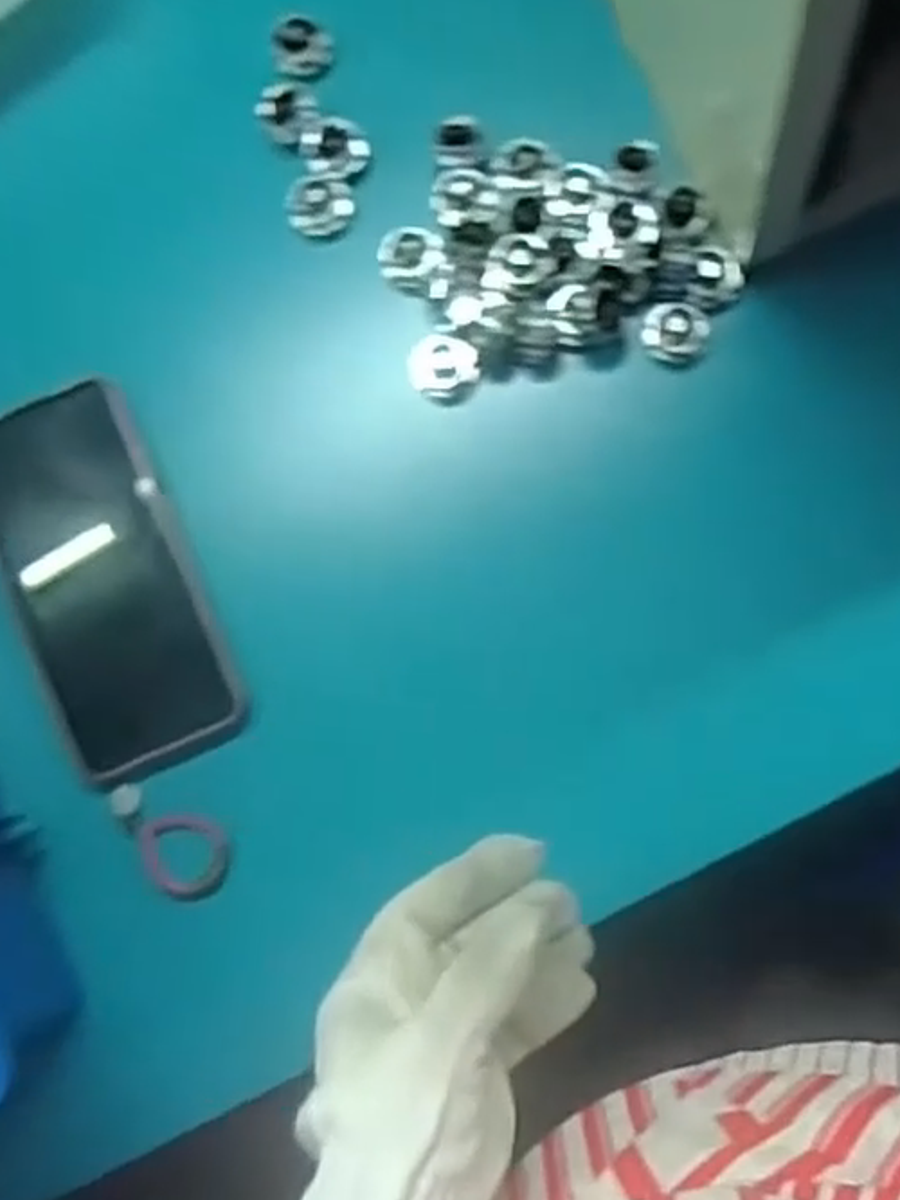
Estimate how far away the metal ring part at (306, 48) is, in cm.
53.2
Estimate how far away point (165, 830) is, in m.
0.50
